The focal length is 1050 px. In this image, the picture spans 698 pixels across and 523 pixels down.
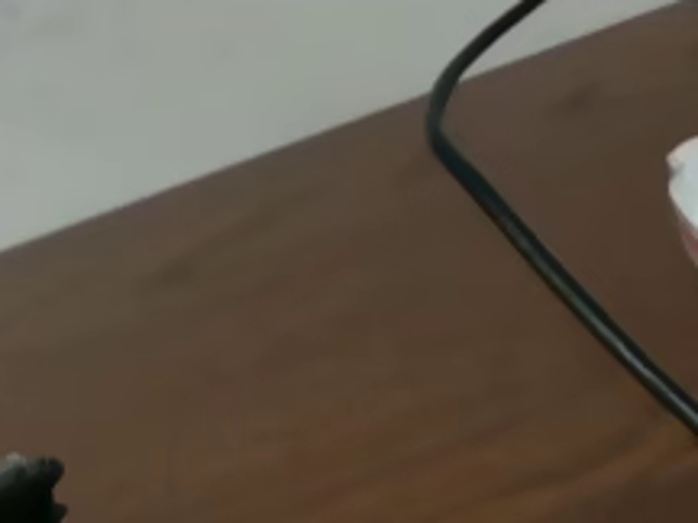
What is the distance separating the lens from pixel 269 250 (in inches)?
21.14

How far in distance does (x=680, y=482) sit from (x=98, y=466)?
235 millimetres

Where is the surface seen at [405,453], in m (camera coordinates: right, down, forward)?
(0.021, 0.066, 0.374)

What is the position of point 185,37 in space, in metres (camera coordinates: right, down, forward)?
(-0.088, -0.126, 0.602)

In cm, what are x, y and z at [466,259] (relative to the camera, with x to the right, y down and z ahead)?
(5.2, -0.1, 45.7)

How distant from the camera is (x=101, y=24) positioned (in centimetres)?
59.6

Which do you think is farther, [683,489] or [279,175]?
[279,175]

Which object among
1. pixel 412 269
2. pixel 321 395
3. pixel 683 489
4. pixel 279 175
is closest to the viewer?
pixel 683 489

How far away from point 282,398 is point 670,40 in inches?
11.86

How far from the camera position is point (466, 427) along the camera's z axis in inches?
14.63

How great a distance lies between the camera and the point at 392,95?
0.626m

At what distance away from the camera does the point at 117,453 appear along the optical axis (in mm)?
444

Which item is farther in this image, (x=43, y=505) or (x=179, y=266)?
(x=179, y=266)

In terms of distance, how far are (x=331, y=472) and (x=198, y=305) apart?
6.32 inches

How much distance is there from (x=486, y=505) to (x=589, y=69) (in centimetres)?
31.0

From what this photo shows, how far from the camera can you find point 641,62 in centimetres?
55.4

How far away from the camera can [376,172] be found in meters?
0.563

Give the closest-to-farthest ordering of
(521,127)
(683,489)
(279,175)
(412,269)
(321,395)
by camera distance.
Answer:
(683,489)
(321,395)
(412,269)
(521,127)
(279,175)

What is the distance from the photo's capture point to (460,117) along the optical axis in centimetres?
58.0

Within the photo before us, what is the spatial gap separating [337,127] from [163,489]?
280 millimetres

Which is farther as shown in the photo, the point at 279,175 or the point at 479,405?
the point at 279,175

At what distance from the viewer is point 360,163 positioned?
57.9cm

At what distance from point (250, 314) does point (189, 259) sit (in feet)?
0.262
